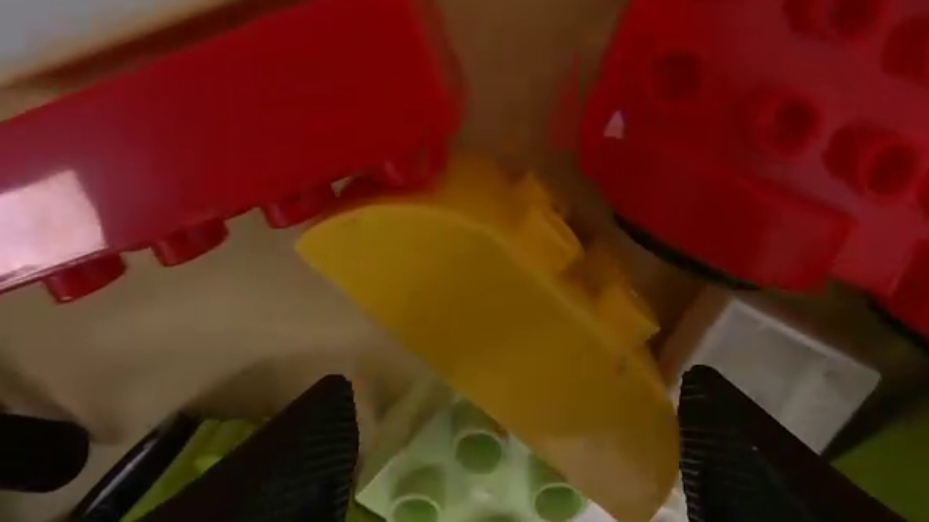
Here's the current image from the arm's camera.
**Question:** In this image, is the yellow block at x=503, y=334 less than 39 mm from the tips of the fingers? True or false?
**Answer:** true

